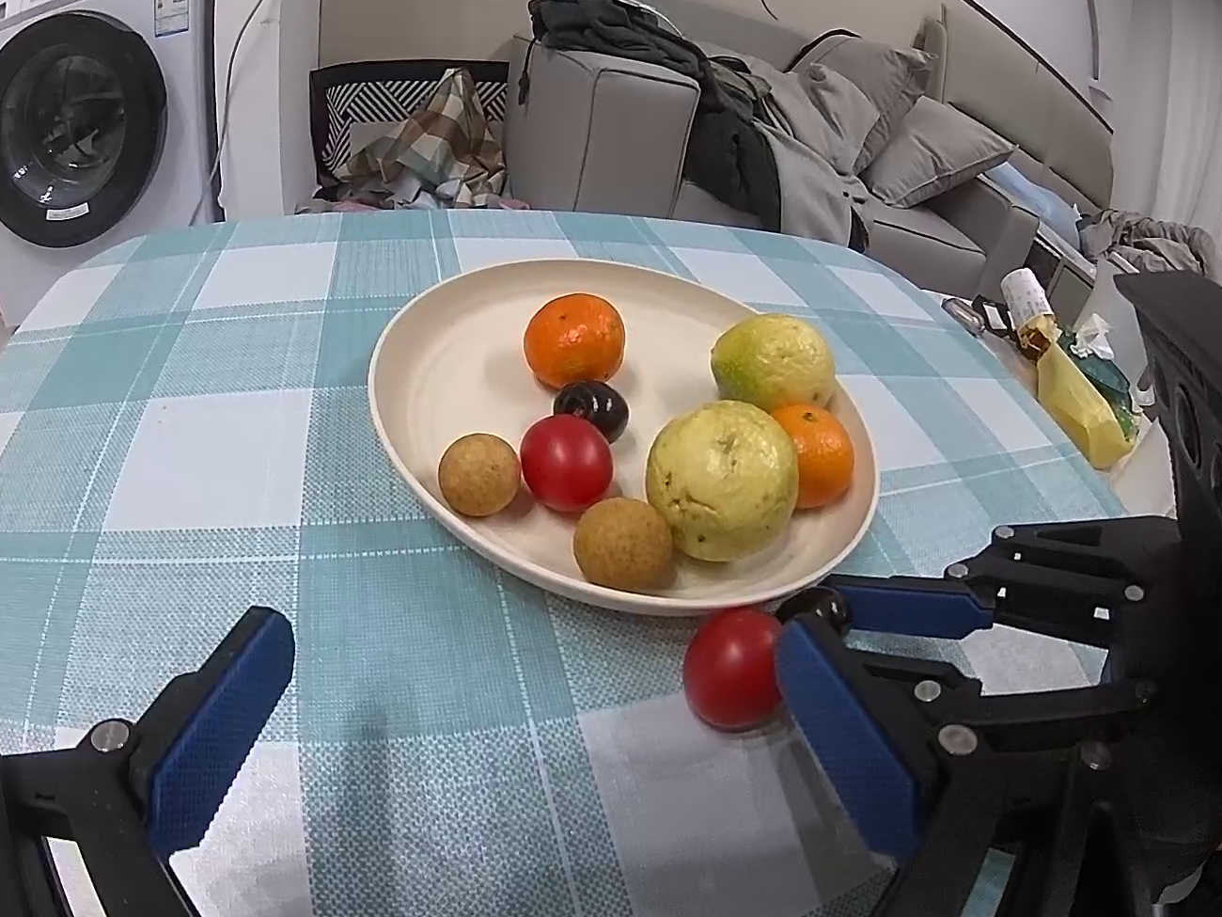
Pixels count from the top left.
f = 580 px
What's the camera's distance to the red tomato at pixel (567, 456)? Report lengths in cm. I'd estimate 17.4 centimeters.
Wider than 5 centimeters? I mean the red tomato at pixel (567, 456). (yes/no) No
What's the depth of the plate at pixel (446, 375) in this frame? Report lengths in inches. It's roughly 9.1 inches from the lens.
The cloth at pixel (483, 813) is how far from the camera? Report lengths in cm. Depth: 12.0 centimeters.
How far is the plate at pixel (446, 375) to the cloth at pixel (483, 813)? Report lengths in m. The distance is about 0.164 meters.
